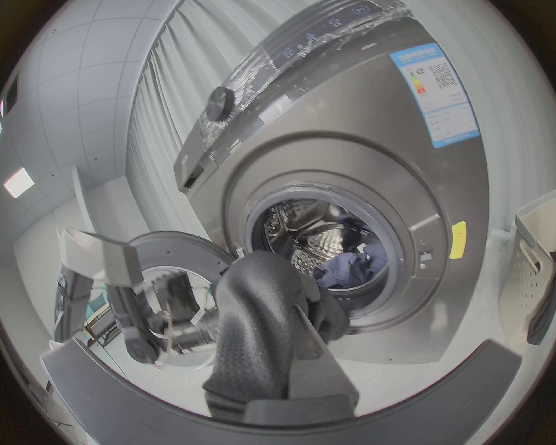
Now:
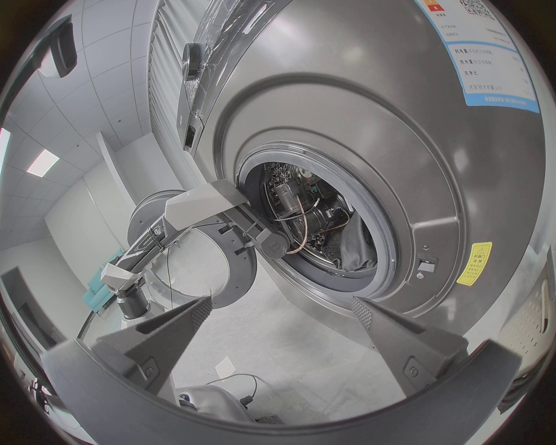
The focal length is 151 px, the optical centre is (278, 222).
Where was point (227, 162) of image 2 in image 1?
[234, 202]
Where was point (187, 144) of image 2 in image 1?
[185, 185]
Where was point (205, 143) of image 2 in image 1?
[213, 184]
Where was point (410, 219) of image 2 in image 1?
[408, 224]
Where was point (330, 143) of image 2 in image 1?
[347, 181]
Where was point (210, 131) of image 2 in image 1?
[224, 172]
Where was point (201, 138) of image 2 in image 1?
[209, 178]
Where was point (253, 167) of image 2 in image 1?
[271, 204]
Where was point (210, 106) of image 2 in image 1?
[231, 148]
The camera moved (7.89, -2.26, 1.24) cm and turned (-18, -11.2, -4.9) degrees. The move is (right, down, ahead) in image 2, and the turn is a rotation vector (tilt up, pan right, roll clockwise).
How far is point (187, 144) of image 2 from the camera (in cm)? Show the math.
Match in image 1: (185, 185)
Lens distortion: too large to triangulate
Estimated depth ~ 34.1 cm
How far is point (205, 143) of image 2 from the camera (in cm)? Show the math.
Match in image 1: (213, 184)
Lens distortion: too large to triangulate
Estimated depth ~ 26.7 cm
